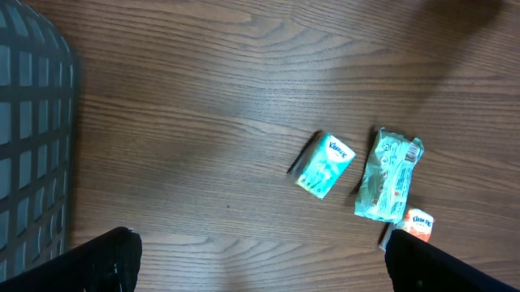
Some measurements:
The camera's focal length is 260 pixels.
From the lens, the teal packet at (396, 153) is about 343 millimetres away.
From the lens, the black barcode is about 349 millimetres away.
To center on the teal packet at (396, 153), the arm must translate right.
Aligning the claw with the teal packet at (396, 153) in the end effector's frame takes 176 millimetres to the right and 87 millimetres down.
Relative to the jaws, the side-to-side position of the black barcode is 202 millimetres to the right.
